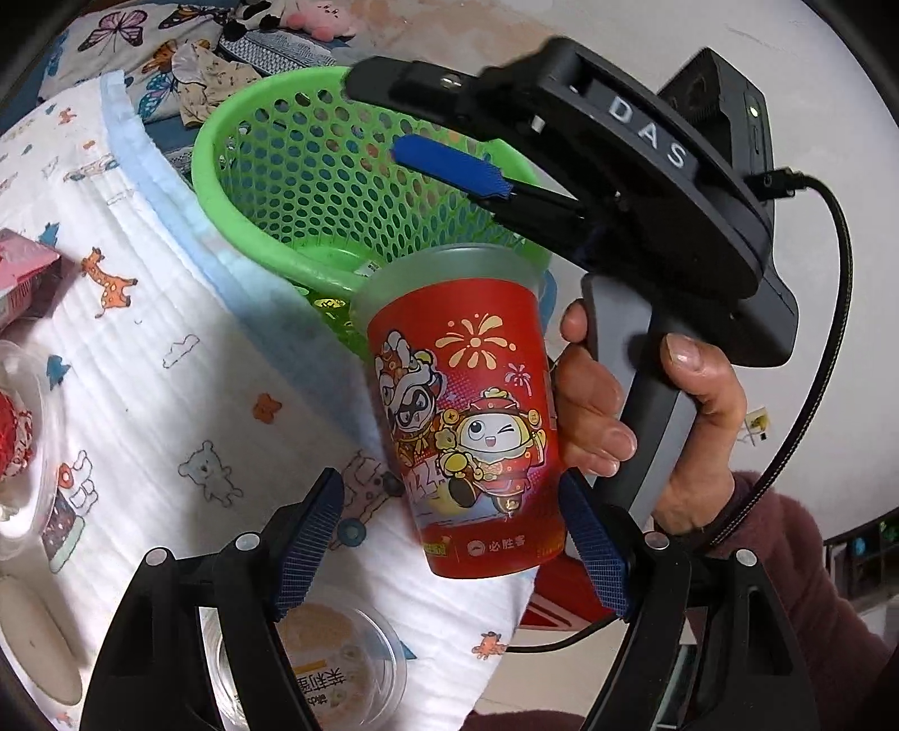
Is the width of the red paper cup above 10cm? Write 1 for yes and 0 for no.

0

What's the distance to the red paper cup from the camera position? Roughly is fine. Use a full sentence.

Measured from the camera, the red paper cup is 12cm away.

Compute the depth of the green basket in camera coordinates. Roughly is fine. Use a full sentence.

The estimated depth of the green basket from the camera is 29cm.

